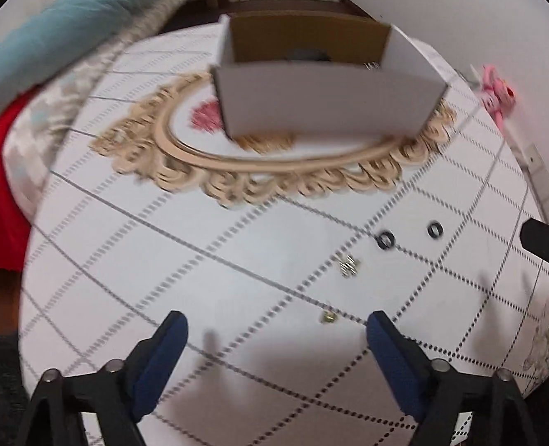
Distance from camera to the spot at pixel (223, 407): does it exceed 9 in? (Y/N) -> N
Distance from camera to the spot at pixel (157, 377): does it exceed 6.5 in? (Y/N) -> N
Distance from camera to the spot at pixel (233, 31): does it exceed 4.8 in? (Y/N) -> Y
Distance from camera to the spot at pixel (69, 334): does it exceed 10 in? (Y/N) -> N
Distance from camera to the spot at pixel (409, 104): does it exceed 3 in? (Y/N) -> Y
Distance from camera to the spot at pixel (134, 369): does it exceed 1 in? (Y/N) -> Y
